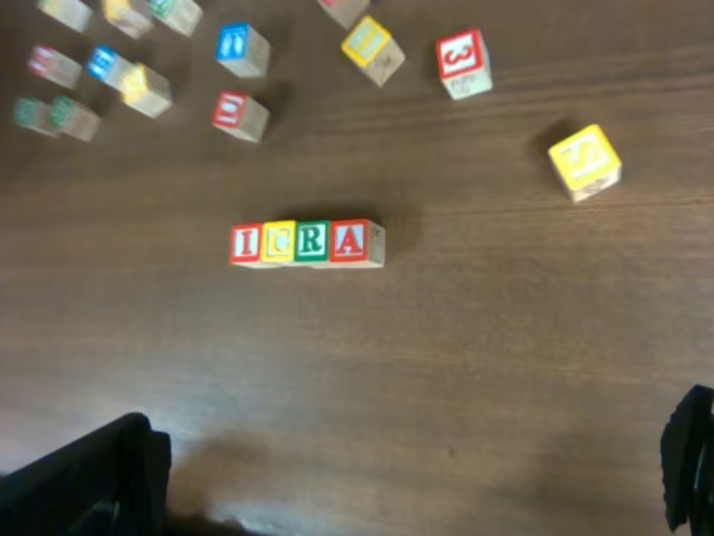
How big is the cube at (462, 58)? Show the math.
True span ~ 4.0 cm
Edges: (456, 37), (472, 94)
Apparent span = sqrt((472 - 456)**2 + (94 - 37)**2) = 59 px
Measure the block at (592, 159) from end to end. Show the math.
True span ~ 3.4 cm
Edges: (559, 176), (613, 149)
Apparent span = sqrt((613 - 559)**2 + (176 - 149)**2) = 60 px
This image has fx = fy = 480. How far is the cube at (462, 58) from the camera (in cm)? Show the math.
Distance = focal length * true span / apparent span = 480 * 4.0 / 59 = 32.5 cm
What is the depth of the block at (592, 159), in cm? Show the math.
Distance = focal length * true span / apparent span = 480 * 3.4 / 60 = 27.2 cm
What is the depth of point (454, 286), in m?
0.338
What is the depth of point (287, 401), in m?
0.379
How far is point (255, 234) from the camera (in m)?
0.376
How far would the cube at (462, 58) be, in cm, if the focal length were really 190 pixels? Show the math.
Distance = focal length * true span / apparent span = 190 * 4.0 / 59 = 12.9 cm
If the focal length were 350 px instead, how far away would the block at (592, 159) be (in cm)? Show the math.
Distance = focal length * true span / apparent span = 350 * 3.4 / 60 = 19.8 cm
